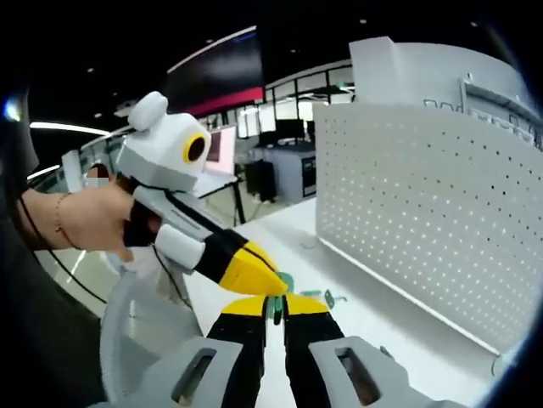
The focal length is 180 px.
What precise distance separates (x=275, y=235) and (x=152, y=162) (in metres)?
0.482

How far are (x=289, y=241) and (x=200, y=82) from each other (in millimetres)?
740

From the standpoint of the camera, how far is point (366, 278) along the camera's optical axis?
0.364 m

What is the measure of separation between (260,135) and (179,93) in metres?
2.220

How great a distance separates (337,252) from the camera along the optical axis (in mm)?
461

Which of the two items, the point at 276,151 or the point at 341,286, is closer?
the point at 341,286

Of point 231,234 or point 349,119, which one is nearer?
point 231,234

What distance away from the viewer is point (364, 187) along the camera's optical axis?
33.5 cm

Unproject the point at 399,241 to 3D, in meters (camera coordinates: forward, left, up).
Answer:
(0.290, -0.245, -0.062)

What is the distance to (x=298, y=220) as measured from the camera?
634mm

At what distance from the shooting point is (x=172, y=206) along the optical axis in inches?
4.75

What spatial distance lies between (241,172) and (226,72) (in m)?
3.240

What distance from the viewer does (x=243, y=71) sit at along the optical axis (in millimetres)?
507

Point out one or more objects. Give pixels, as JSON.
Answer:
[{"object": "green hook", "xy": [277, 299]}]

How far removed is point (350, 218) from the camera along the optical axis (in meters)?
0.393

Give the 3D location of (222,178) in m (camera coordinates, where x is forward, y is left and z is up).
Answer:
(0.802, 0.242, 0.147)

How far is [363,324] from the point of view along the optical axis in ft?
0.862

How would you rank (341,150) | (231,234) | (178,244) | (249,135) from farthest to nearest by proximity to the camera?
(249,135)
(341,150)
(231,234)
(178,244)
